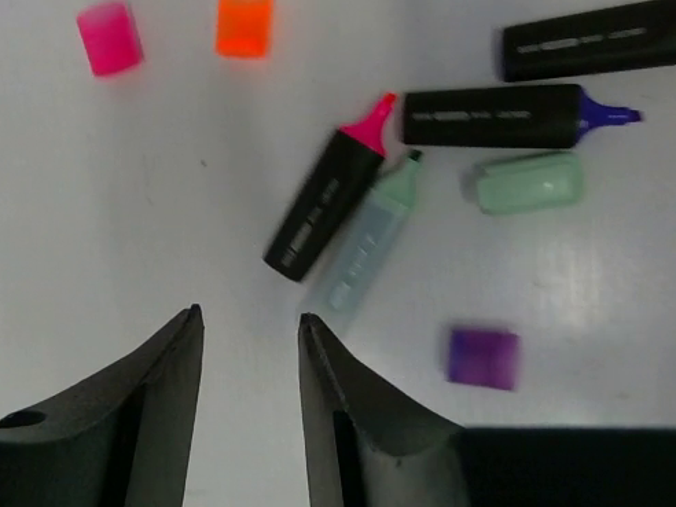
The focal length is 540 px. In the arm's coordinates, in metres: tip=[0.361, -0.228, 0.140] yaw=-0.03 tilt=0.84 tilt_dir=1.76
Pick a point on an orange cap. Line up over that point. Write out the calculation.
Orange cap: at (243, 3)
Where the gripper would land: (318, 281)
Error right in the image ≈ -0.037 m
Error up in the image ≈ 0.135 m
Image right, in the arm's axes = (cos(yaw), sin(yaw)) = (cos(-0.03), sin(-0.03)) = (1.000, -0.030)
Image up, in the arm's axes = (-sin(yaw), cos(yaw)) = (0.030, 1.000)
Move = error right × image right + error up × image up = -0.037 × (1.000, -0.030) + 0.135 × (0.030, 1.000) = (-0.033, 0.136) m
Target = tip + move = (0.361, -0.228) + (-0.033, 0.136) = (0.328, -0.092) m
Length of the move = √((-0.033)² + 0.136²) = 0.140 m
Lined up already (within 0.02 m)? 0.140 ≥ 0.02, so no
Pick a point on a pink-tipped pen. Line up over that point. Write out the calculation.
Pink-tipped pen: at (366, 131)
Where the gripper would land: (318, 281)
Error right in the image ≈ 0.023 m
Error up in the image ≈ 0.072 m
Image right, in the arm's axes = (cos(yaw), sin(yaw)) = (cos(-0.03), sin(-0.03)) = (1.000, -0.030)
Image up, in the arm's axes = (-sin(yaw), cos(yaw)) = (0.030, 1.000)
Move = error right × image right + error up × image up = 0.023 × (1.000, -0.030) + 0.072 × (0.030, 1.000) = (0.025, 0.071) m
Target = tip + move = (0.361, -0.228) + (0.025, 0.071) = (0.386, -0.157) m
Length of the move = √(0.025² + 0.071²) = 0.075 m
Lined up already (within 0.02 m)? 0.075 ≥ 0.02, so no
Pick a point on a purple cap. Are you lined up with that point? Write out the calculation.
Purple cap: at (485, 355)
Where the gripper would land: (318, 281)
Error right in the image ≈ 0.080 m
Error up in the image ≈ -0.031 m
Image right, in the arm's axes = (cos(yaw), sin(yaw)) = (cos(-0.03), sin(-0.03)) = (1.000, -0.030)
Image up, in the arm's axes = (-sin(yaw), cos(yaw)) = (0.030, 1.000)
Move = error right × image right + error up × image up = 0.080 × (1.000, -0.030) + (-0.031) × (0.030, 1.000) = (0.079, -0.033) m
Target = tip + move = (0.361, -0.228) + (0.079, -0.033) = (0.440, -0.261) m
Length of the move = √(0.079² + (-0.033)²) = 0.086 m
Lined up (within 0.02 m)? 0.086 ≥ 0.02, so no
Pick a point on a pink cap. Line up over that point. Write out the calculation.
Pink cap: at (106, 25)
Where the gripper would land: (318, 281)
Error right in the image ≈ -0.112 m
Error up in the image ≈ 0.130 m
Image right, in the arm's axes = (cos(yaw), sin(yaw)) = (cos(-0.03), sin(-0.03)) = (1.000, -0.030)
Image up, in the arm's axes = (-sin(yaw), cos(yaw)) = (0.030, 1.000)
Move = error right × image right + error up × image up = -0.112 × (1.000, -0.030) + 0.130 × (0.030, 1.000) = (-0.108, 0.133) m
Target = tip + move = (0.361, -0.228) + (-0.108, 0.133) = (0.253, -0.095) m
Length of the move = √((-0.108)² + 0.133²) = 0.171 m
Lined up already (within 0.02 m)? 0.171 ≥ 0.02, so no
